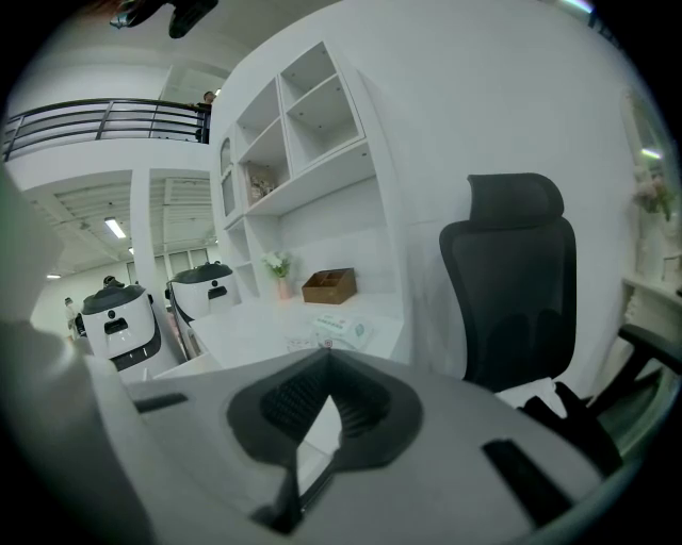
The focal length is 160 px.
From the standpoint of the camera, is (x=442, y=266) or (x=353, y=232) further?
(x=353, y=232)

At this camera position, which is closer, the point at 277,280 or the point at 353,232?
the point at 353,232

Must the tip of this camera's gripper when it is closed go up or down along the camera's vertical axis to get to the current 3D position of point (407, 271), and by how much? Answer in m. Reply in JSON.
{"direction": "up", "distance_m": 0.054}

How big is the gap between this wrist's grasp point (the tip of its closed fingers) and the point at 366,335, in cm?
27.4

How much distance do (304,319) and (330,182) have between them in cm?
54.5

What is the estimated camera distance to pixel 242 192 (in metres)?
0.73

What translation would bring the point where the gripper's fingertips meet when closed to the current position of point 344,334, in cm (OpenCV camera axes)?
(2.6, 8.7, 24.0)

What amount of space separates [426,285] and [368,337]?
0.38 m

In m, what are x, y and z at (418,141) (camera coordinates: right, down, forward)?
(0.314, -0.505, 0.476)

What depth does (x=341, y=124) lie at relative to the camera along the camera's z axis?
1.927ft

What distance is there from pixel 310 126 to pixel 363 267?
698 mm

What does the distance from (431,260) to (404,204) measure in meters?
0.24

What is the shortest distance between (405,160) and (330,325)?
65.0 centimetres

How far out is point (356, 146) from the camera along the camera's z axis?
377 millimetres

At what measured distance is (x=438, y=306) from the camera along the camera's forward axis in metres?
0.58

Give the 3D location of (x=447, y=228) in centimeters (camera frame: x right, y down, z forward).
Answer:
(31.9, -12.7, 40.2)

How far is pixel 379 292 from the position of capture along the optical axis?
693mm

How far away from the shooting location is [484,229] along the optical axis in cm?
35.6

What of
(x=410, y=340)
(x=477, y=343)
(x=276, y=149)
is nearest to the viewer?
(x=477, y=343)

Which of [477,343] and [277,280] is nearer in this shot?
[477,343]

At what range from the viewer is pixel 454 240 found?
0.40 m

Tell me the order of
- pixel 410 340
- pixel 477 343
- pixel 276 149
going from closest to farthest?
pixel 477 343 → pixel 410 340 → pixel 276 149

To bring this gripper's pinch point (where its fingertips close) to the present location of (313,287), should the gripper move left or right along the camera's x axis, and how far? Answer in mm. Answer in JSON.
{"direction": "left", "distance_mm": 88}

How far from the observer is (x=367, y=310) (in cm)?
54.2

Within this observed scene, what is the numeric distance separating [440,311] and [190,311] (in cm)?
156.0

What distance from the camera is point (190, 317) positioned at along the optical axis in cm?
93.9

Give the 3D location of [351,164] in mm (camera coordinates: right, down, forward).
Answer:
(49, -362, 478)
